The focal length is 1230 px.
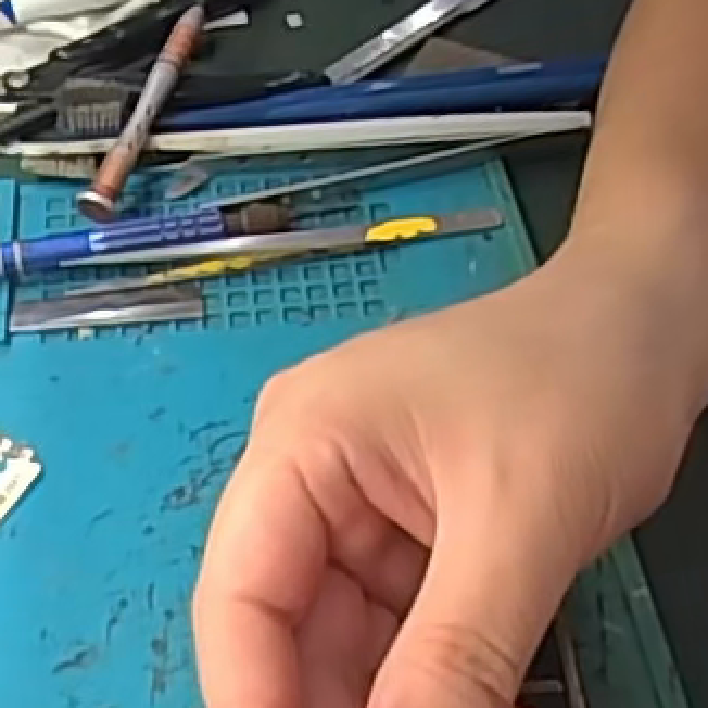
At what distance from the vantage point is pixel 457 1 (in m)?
0.458

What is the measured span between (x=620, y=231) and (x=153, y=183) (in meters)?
0.171

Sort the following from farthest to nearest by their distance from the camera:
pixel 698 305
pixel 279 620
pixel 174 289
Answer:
pixel 174 289
pixel 698 305
pixel 279 620

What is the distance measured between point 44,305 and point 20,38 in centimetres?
13.2

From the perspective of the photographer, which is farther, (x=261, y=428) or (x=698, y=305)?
(x=698, y=305)

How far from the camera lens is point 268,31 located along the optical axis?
45.2 centimetres

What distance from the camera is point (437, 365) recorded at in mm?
241

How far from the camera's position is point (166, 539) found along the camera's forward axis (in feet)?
1.032

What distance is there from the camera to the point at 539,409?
232mm

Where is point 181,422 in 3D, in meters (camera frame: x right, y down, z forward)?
(-0.047, 0.019, 0.337)

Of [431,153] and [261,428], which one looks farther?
[431,153]

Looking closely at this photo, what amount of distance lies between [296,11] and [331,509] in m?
0.271

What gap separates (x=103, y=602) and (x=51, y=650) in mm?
17

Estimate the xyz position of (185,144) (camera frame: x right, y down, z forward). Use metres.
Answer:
(-0.054, -0.068, 0.392)

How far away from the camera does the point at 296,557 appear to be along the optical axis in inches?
8.96

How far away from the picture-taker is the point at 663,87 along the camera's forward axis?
0.326 meters

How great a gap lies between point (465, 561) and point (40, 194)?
22.5 centimetres

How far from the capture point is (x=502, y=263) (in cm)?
38.1

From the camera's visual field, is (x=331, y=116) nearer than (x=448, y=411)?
No

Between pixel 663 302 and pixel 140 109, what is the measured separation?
196mm

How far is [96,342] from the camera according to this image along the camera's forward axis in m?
0.354

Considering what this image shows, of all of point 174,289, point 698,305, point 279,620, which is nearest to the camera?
point 279,620

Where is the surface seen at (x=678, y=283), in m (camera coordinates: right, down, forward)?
(0.067, -0.015, 0.263)
